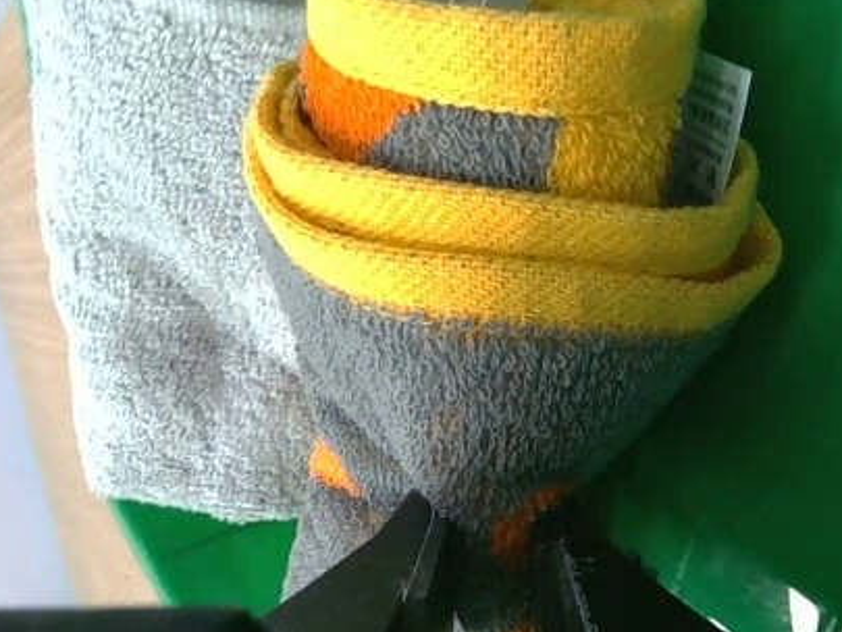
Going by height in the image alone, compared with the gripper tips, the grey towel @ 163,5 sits higher.
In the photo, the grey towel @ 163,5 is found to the left of the gripper.
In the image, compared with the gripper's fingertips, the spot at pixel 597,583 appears lower.
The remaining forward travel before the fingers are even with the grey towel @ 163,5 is 5.9 cm.
